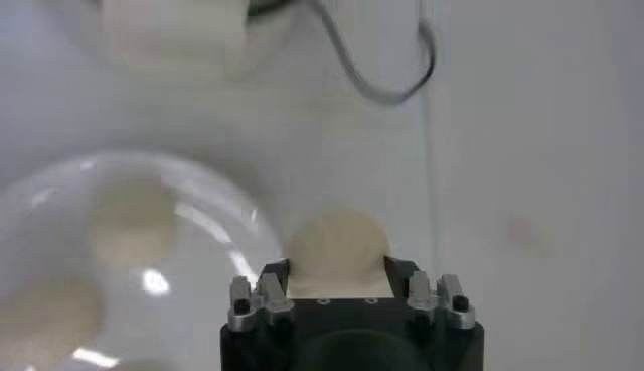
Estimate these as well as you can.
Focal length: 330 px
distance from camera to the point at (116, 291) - 33.4 cm
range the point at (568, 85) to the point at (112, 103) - 46.6 cm
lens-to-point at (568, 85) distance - 32.4 cm
